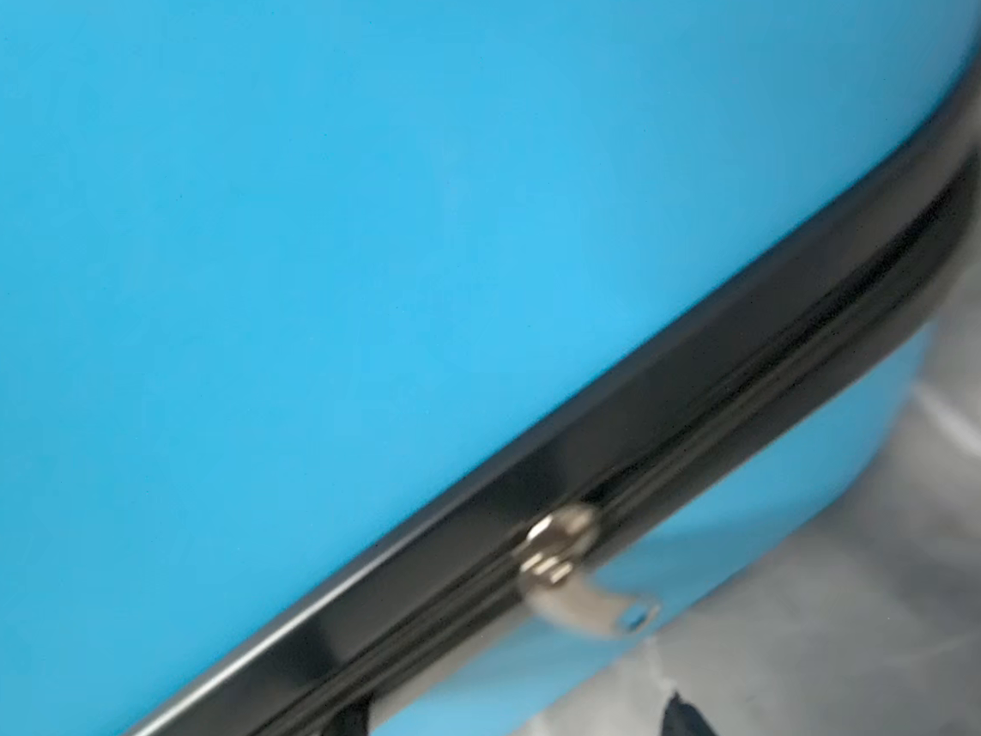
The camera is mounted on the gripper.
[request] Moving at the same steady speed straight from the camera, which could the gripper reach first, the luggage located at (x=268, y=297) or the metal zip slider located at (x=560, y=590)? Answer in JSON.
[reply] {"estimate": "the luggage"}
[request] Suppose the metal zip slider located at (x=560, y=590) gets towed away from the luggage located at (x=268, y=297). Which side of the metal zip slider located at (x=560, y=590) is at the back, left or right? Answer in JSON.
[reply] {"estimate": "left"}
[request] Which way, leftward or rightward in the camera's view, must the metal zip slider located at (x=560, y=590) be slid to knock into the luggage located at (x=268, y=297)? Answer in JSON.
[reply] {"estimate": "leftward"}
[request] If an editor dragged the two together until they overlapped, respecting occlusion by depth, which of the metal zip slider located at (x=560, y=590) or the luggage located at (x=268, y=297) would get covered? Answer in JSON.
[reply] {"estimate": "the metal zip slider"}
